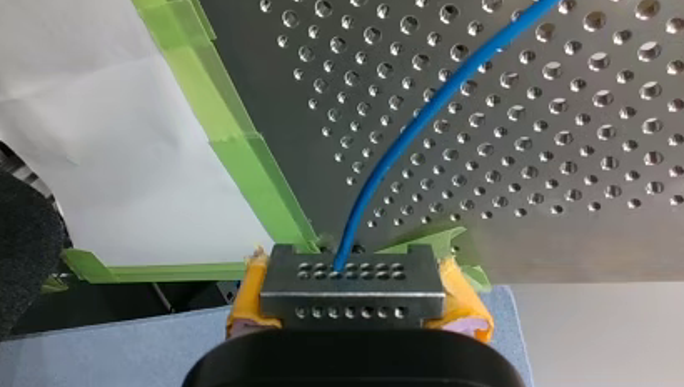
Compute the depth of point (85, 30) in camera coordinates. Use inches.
about 12.8 in

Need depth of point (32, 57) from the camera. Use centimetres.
about 36.6 cm

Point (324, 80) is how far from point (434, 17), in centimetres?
about 7.3 cm

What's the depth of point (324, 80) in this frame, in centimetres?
about 28.9 cm

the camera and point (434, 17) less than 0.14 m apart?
no

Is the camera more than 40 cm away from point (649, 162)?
no

